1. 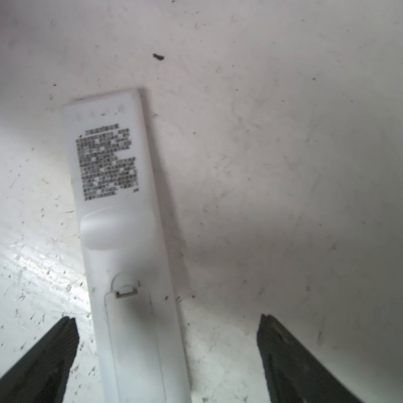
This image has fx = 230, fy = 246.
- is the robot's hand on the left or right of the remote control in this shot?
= right
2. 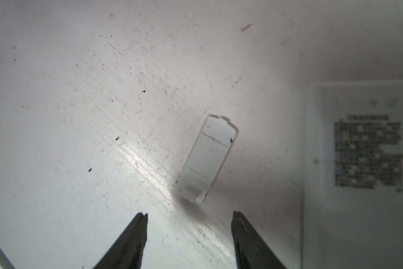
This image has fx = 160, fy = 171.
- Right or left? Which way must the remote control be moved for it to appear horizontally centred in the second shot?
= left
